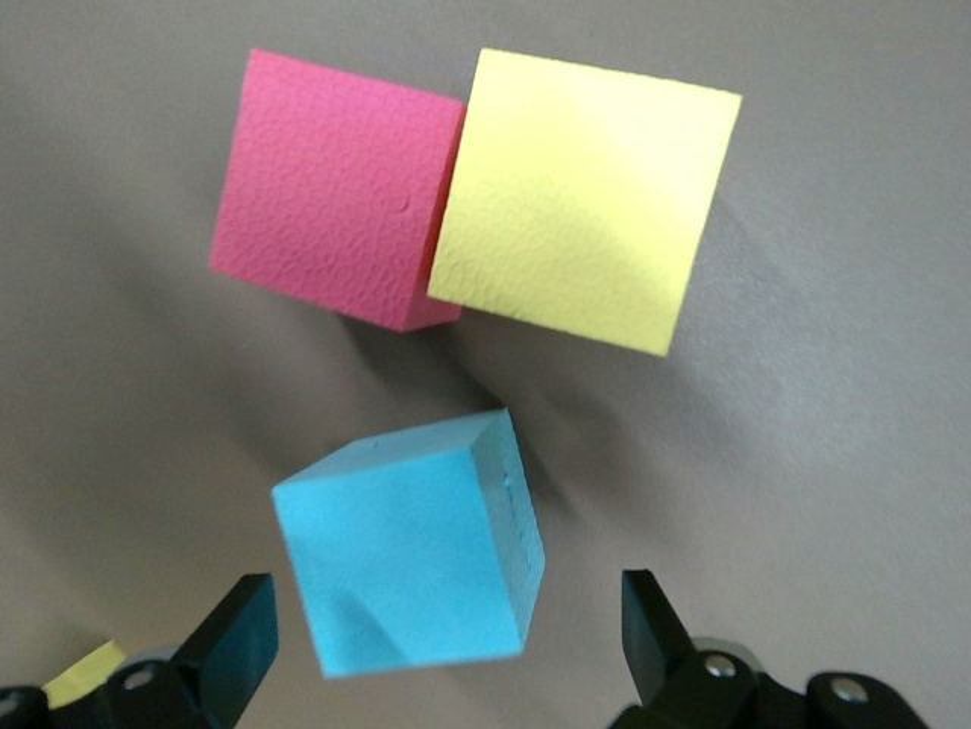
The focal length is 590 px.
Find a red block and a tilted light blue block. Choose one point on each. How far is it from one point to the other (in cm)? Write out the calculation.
Red block: at (336, 190), depth ≈ 15.0 cm
Tilted light blue block: at (411, 547), depth ≈ 15.5 cm
Gap in the image plane ≈ 9.5 cm
Depth gap = 15.5 − 15.0 = 0.5 cm
Distance = √(gap in the image plane² + depth gap²) = √(9.5² + 0.5²) = 9.5 cm
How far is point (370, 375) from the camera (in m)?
0.218
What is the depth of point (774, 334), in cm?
18.9
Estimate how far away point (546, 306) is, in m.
0.142
